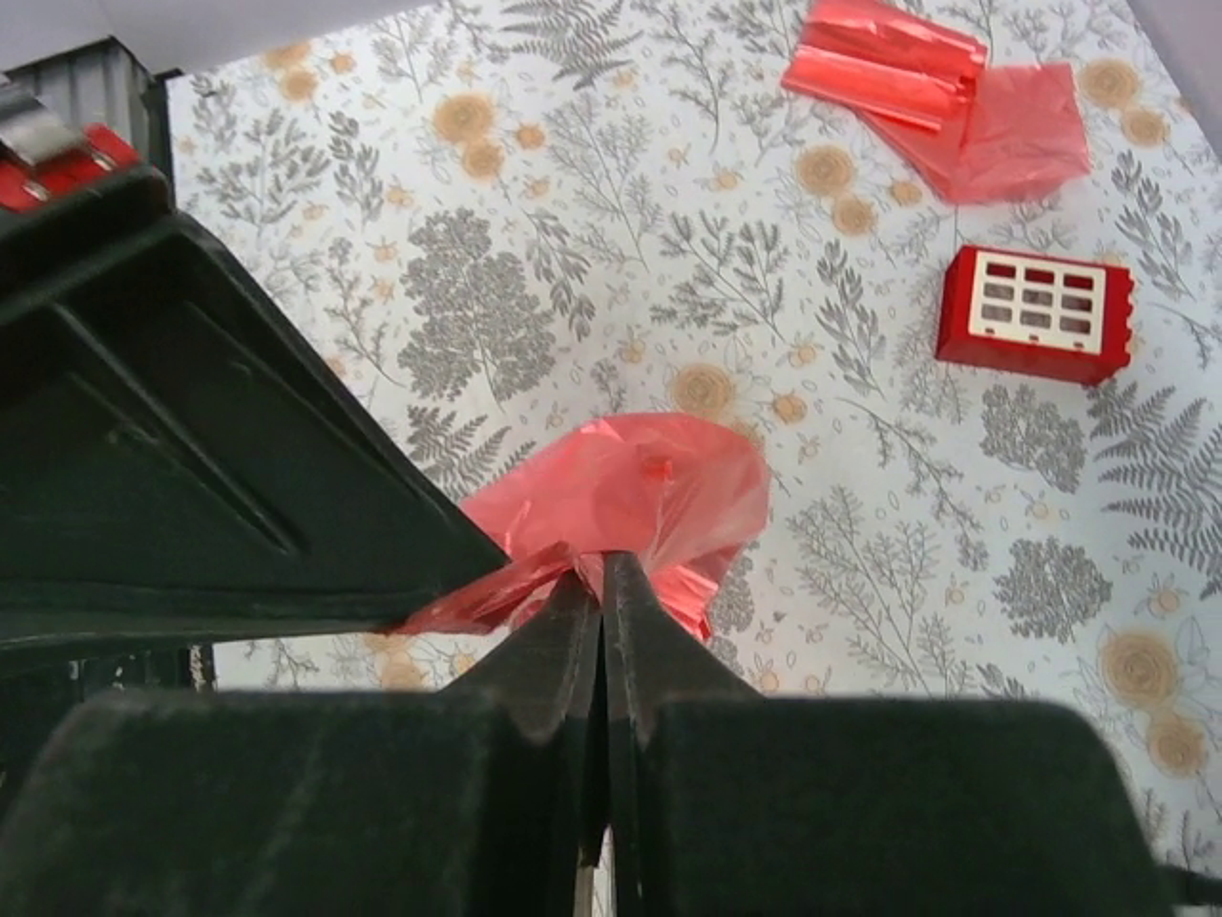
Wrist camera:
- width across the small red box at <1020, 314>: 68 mm
